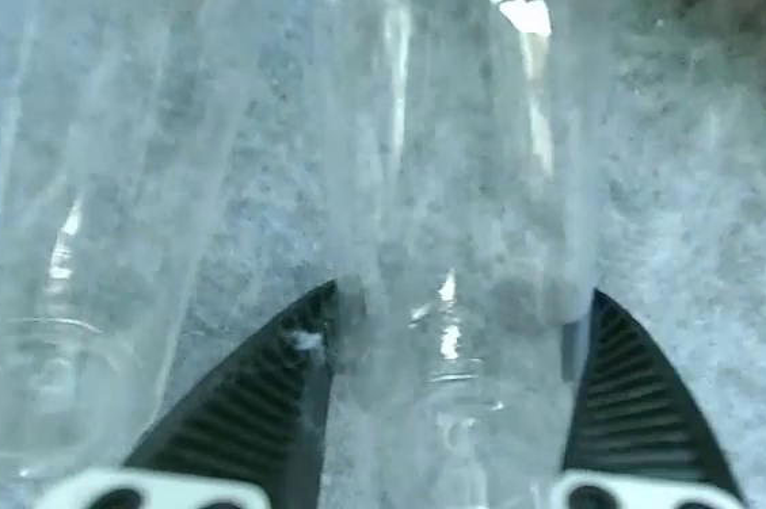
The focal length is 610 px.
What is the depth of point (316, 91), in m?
0.113
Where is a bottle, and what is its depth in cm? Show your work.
Pixel: (462, 68)
Endpoints: (327, 184), (598, 184)
Size in the image = 598 - 327 = 271 px
Physical size ≈ 5.2 cm
Distance from the camera = focal length · physical size / size in the image = 610 · 5.2 / 271 = 11.7 cm
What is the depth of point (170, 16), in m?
0.110
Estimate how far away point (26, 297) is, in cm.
13.0
